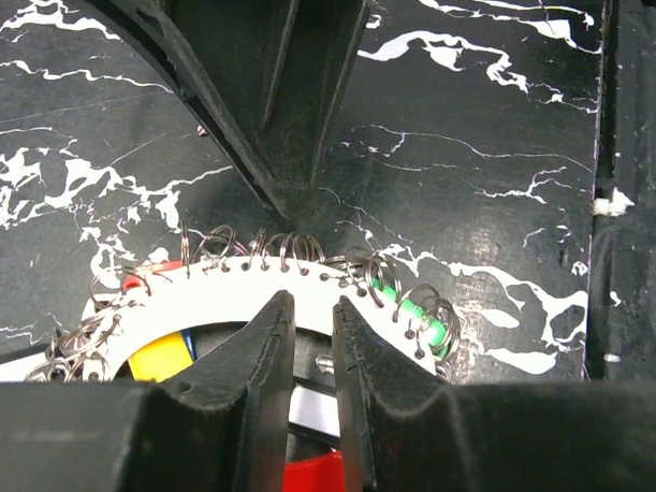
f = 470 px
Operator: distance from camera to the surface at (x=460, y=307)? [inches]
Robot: ~7.7 in
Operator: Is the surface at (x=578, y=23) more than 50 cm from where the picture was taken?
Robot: no
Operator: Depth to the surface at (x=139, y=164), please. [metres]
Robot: ~0.225 m
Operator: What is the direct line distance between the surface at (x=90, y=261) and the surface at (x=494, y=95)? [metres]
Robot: ~0.211 m
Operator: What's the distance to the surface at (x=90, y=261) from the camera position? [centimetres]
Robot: ~20.8 cm
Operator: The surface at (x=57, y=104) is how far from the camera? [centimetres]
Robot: ~24.0 cm
